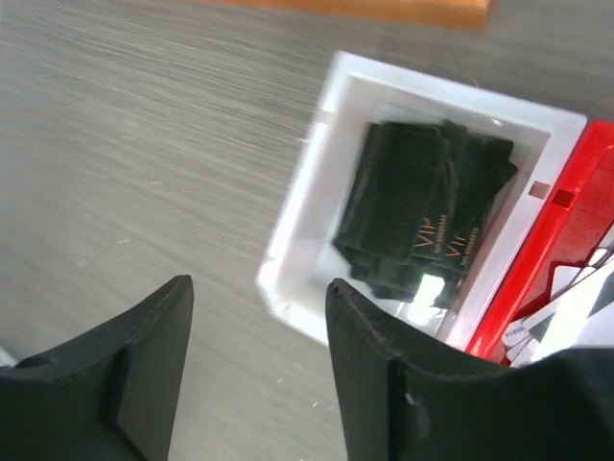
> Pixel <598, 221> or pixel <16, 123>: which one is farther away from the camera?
pixel <16, 123>
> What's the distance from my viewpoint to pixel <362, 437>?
about 98 mm
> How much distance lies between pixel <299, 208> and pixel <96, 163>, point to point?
about 272 mm
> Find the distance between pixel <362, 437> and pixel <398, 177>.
about 205 mm
